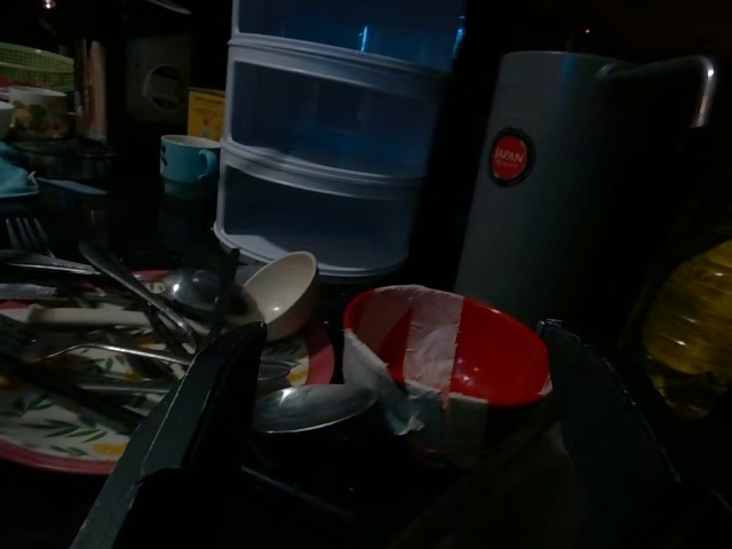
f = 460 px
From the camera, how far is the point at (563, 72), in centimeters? 35.6 centimeters.
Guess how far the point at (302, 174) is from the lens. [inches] 17.2 inches.
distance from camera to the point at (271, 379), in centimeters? 27.2 centimeters.
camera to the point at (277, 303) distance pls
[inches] 12.6 inches.
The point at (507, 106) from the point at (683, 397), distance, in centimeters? 28.1 centimeters.
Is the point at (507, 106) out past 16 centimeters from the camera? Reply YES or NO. YES.
